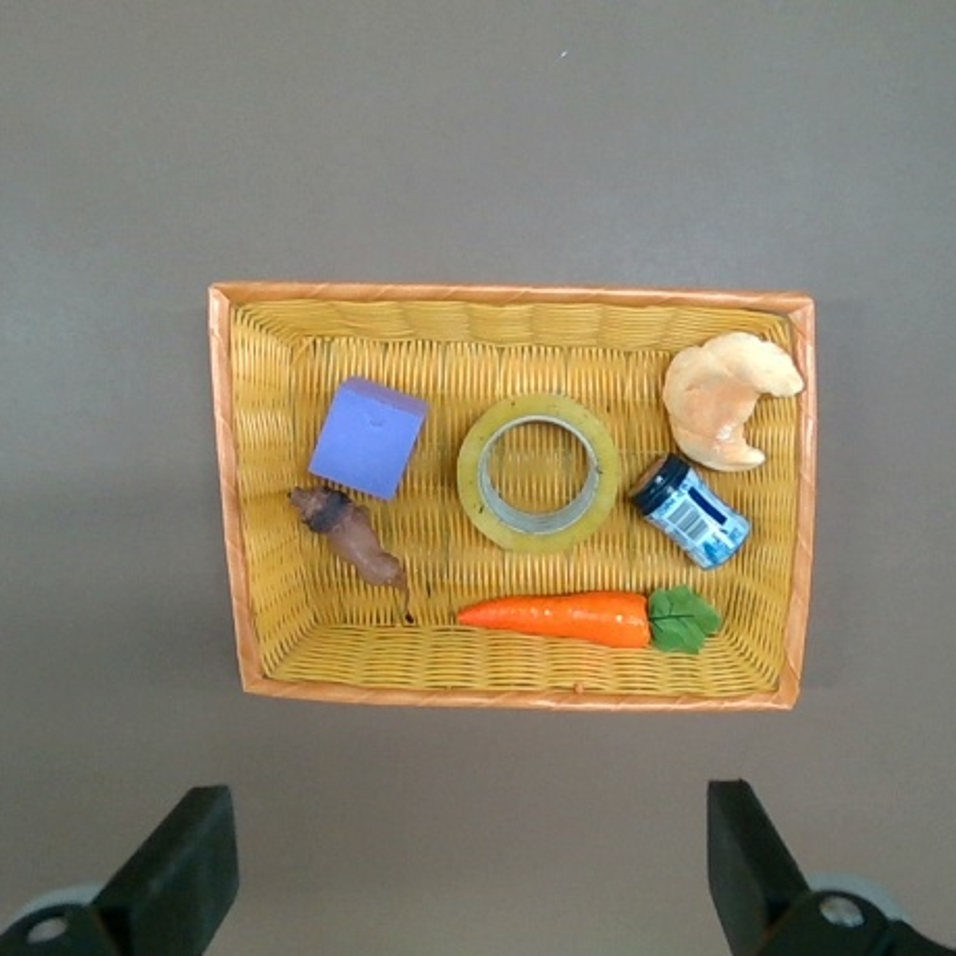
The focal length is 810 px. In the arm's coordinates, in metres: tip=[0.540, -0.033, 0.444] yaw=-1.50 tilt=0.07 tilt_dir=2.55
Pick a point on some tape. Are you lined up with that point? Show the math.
Tape: at (518, 530)
Spot straight below the gripper: (530, 483)
Offset right in the image ~ -0.007 m
Offset up in the image ~ -0.028 m
Image right, in the arm's axes = (cos(yaw), sin(yaw)) = (cos(-1.50), sin(-1.50)) = (0.071, -0.997)
Image up, in the arm's axes = (-sin(yaw), cos(yaw)) = (0.997, 0.071)
Move = offset right * image right + offset up * image up = -0.007 * (0.071, -0.997) + (-0.028) * (0.997, 0.071) = (-0.028, 0.005) m
Target = tip + move = (0.540, -0.033) + (-0.028, 0.005) = (0.512, -0.028) m
Distance to move = sqrt((-0.028)**2 + 0.005**2) = 0.028 m
Lined up (within 0.02 m)? 0.028 >= 0.02, so no
